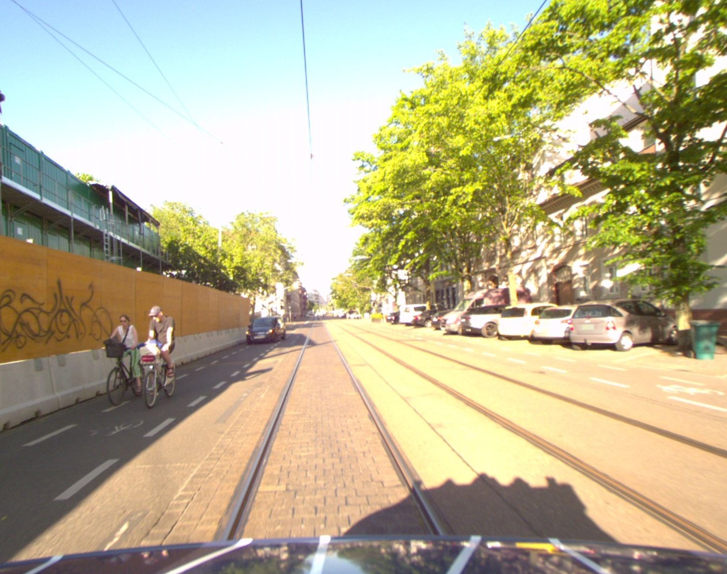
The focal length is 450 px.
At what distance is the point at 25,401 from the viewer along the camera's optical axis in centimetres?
681

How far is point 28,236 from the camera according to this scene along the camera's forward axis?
16.4 meters

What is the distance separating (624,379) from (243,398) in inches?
325

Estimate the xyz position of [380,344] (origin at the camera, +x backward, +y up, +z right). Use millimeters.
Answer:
(-21623, -2815, 716)

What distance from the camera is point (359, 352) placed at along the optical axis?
58.2ft

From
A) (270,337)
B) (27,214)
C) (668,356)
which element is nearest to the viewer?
(668,356)

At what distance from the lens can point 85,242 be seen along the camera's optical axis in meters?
21.5

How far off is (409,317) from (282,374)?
30035mm

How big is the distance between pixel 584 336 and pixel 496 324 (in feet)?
28.6

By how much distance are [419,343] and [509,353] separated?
6223 mm

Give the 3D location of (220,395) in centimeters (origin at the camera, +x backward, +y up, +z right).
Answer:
(-938, -237, -316)

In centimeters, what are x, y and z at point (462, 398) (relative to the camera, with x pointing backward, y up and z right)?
(-819, -205, 177)

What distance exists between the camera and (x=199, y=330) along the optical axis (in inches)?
701

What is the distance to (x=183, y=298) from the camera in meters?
15.6

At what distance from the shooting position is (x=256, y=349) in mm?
22271

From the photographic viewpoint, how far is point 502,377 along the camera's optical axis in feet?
34.6

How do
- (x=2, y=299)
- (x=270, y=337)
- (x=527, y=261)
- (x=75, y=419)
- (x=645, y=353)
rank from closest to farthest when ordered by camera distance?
1. (x=2, y=299)
2. (x=75, y=419)
3. (x=645, y=353)
4. (x=270, y=337)
5. (x=527, y=261)

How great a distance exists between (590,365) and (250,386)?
9177 millimetres

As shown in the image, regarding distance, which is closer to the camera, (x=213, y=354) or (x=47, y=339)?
(x=47, y=339)

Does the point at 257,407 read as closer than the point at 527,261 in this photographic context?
Yes

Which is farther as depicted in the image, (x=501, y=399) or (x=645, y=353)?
(x=645, y=353)

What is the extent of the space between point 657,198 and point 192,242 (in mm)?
32948

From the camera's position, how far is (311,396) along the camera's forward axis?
8.75 meters
